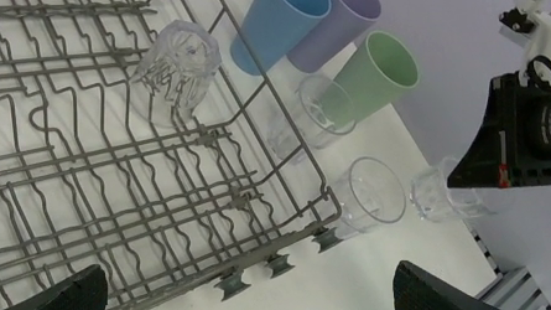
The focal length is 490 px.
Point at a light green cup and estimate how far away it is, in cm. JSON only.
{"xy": [383, 86], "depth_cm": 59.3}
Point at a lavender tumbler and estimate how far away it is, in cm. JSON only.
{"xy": [355, 3], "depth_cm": 66.5}
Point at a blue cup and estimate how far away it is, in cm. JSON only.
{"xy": [275, 19], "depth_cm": 56.7}
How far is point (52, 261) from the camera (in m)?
0.426
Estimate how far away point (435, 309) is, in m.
0.112
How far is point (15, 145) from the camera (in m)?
0.450
